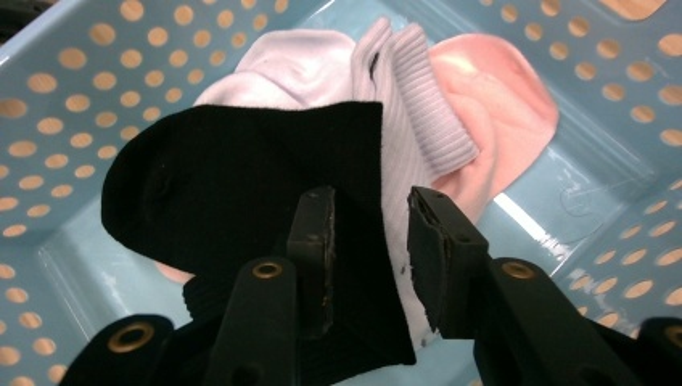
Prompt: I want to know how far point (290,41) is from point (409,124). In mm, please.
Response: 96 millimetres

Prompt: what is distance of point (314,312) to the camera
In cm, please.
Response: 7.5 centimetres

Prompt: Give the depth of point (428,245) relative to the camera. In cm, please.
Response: 8.4 centimetres

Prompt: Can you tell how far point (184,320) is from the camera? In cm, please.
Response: 17.6 centimetres

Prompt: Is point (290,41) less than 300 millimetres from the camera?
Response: yes

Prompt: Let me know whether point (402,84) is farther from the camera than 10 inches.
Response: no

